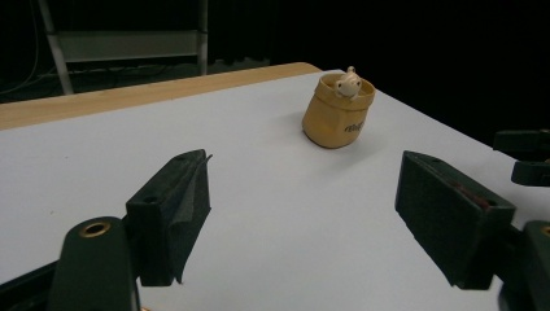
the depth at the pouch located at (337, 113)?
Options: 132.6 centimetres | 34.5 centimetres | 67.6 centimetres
34.5 centimetres
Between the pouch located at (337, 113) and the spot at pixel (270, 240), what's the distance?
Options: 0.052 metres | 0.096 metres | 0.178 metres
0.178 metres
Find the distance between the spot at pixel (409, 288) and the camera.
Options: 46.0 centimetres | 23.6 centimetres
23.6 centimetres
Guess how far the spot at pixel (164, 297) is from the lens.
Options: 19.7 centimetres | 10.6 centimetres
19.7 centimetres
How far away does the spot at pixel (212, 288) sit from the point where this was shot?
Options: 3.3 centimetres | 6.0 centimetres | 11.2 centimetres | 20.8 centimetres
20.8 centimetres
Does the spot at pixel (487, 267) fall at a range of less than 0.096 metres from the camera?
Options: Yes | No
Yes
